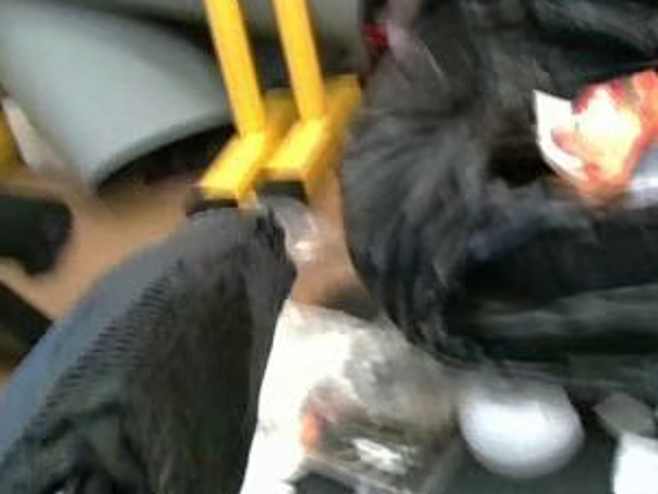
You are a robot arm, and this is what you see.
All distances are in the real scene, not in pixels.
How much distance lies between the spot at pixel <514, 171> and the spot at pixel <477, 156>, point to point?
10.8 centimetres
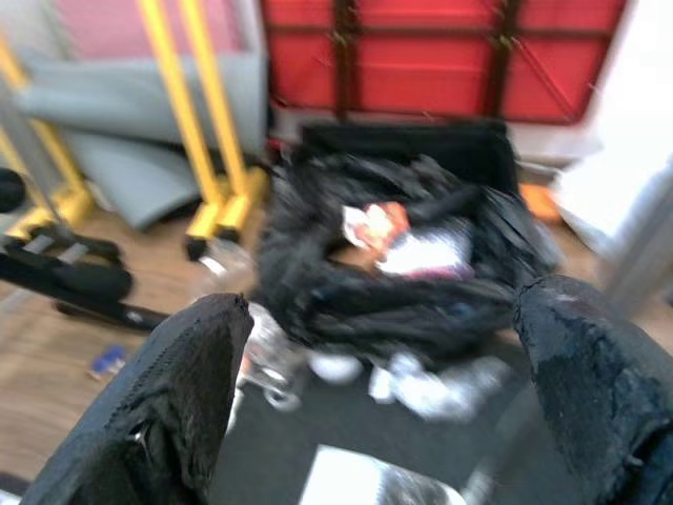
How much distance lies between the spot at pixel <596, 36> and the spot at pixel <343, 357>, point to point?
92.4 centimetres
